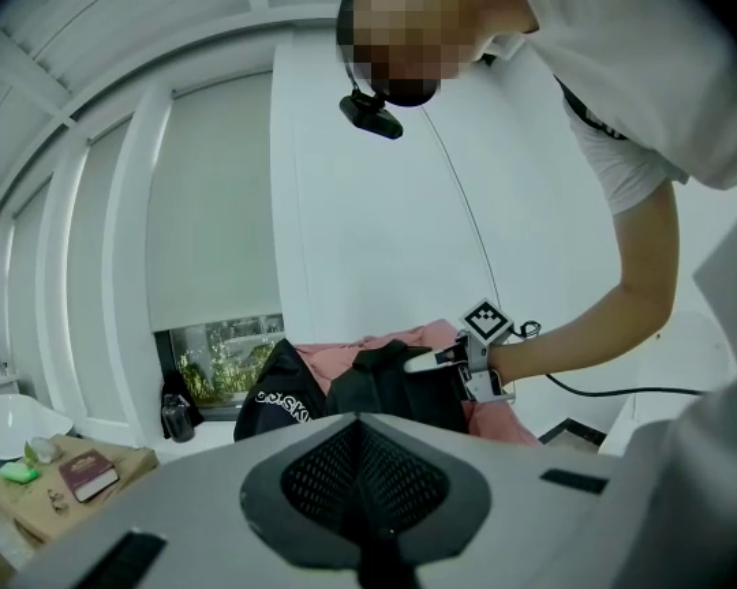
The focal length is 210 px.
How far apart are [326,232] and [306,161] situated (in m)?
0.31

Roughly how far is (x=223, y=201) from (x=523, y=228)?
4.987 ft

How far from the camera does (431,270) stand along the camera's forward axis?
0.81m

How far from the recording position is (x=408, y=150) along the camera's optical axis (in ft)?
2.63

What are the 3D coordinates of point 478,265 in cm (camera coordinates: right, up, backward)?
(48.1, 13.2, -85.5)

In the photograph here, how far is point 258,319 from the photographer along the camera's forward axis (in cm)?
100.5

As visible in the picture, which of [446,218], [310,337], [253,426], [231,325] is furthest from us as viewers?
[231,325]

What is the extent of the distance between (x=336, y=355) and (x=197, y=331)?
3.050 ft

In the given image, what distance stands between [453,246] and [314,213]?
56.9 centimetres

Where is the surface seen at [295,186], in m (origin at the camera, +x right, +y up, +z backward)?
(-0.263, 0.406, -0.694)

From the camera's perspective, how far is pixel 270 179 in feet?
2.17

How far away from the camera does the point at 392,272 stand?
772 mm

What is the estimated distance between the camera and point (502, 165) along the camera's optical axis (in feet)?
3.00

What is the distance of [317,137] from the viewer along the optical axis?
2.362 feet

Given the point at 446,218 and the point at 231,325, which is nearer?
the point at 446,218

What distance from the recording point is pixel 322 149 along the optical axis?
2.376ft

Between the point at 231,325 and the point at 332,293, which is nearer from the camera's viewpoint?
the point at 332,293

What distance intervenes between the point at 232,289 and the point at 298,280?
436 mm

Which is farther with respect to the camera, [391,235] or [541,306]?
[541,306]

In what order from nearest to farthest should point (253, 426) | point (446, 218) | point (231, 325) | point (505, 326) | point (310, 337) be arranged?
point (505, 326) < point (253, 426) < point (310, 337) < point (446, 218) < point (231, 325)

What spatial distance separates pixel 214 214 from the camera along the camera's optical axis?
33.03 inches

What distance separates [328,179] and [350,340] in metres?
0.61

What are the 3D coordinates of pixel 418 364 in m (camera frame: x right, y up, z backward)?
(0.081, -0.112, -0.317)
